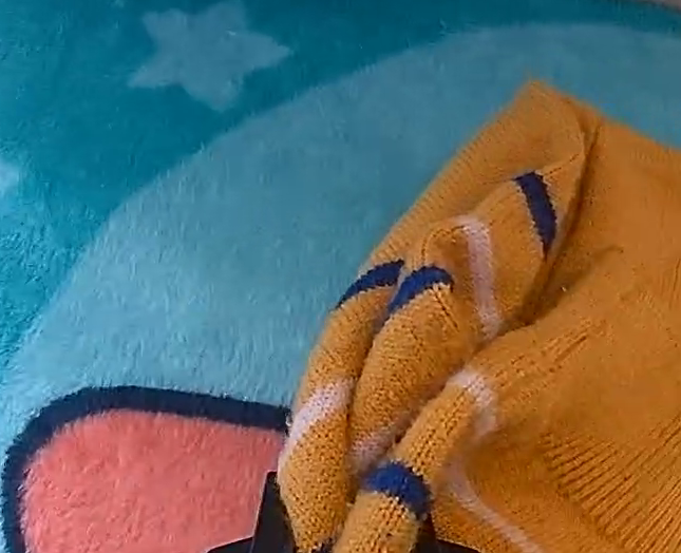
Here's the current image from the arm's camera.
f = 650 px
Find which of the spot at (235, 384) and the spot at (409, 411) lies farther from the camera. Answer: The spot at (235, 384)
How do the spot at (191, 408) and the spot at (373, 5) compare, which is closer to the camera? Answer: The spot at (191, 408)
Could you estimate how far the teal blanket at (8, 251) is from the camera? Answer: About 21.6 cm
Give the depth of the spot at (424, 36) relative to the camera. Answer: About 22.4 cm
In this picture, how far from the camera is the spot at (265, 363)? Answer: About 19.1 cm
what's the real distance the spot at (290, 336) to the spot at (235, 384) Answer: About 2.2 cm
